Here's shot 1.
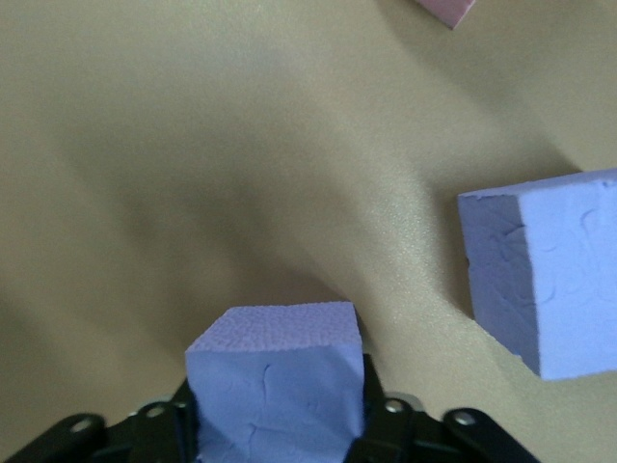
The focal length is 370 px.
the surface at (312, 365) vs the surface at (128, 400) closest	The surface at (312, 365).
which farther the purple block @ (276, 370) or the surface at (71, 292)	The surface at (71, 292).
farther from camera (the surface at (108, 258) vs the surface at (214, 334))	The surface at (108, 258).
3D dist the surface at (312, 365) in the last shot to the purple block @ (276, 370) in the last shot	1.2 centimetres.
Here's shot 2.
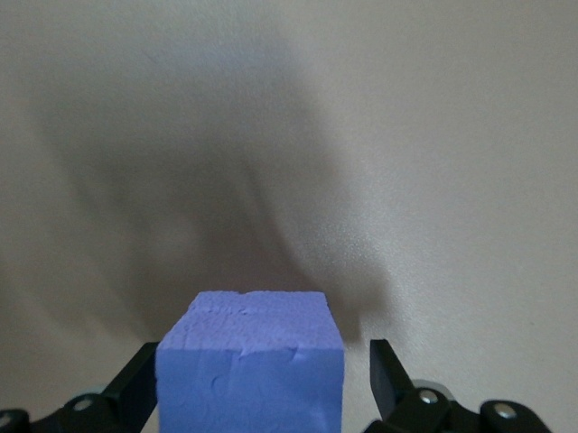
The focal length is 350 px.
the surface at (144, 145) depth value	15.6 centimetres.
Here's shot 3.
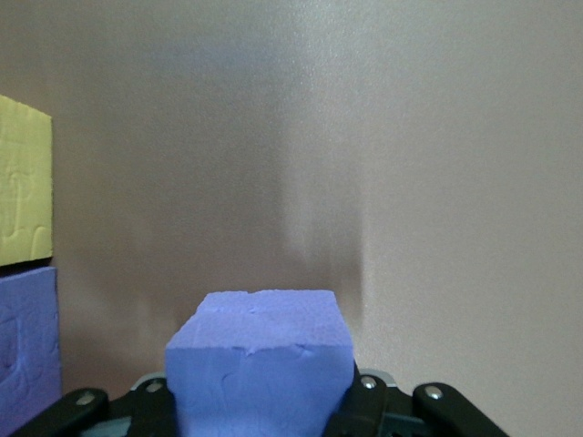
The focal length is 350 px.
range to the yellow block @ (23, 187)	14.2 centimetres.
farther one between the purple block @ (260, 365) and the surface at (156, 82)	The surface at (156, 82).
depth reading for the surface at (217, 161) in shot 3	16.8 centimetres.
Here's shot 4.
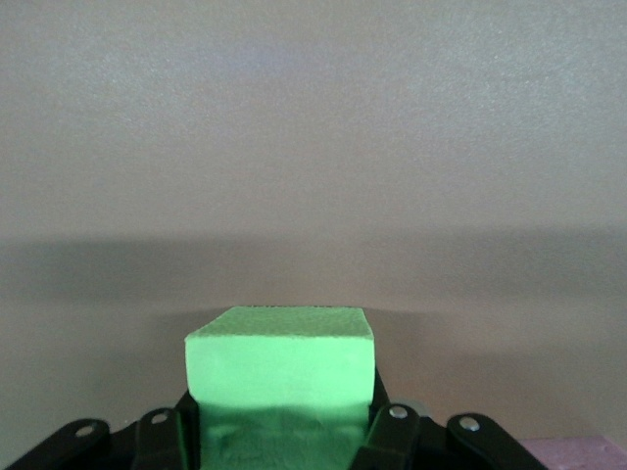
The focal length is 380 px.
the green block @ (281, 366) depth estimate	11.5 centimetres.
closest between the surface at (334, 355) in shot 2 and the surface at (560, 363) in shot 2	The surface at (334, 355) in shot 2.
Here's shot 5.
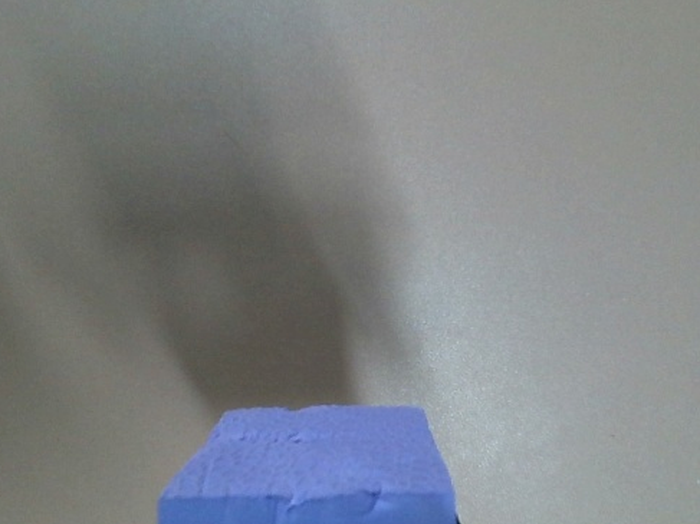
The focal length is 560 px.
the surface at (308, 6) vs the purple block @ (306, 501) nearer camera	The purple block @ (306, 501).
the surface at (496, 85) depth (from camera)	24.2 centimetres.
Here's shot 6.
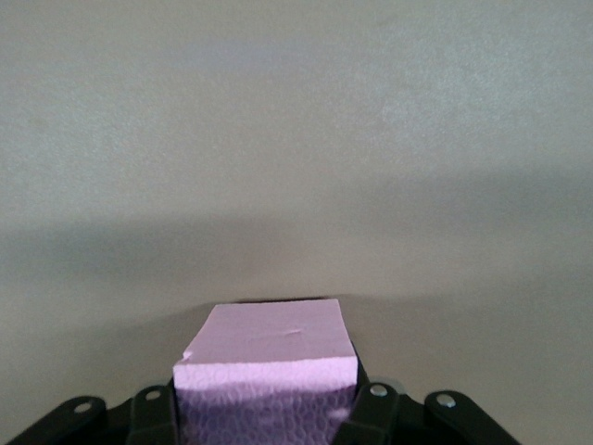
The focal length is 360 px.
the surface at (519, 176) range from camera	17.8 centimetres.
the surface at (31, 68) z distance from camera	17.0 centimetres.
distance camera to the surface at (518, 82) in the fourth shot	16.2 centimetres.
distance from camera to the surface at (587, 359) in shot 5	24.4 centimetres.
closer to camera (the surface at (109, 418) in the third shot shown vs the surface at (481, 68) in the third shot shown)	The surface at (109, 418) in the third shot shown.
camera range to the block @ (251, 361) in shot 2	10.6 centimetres.
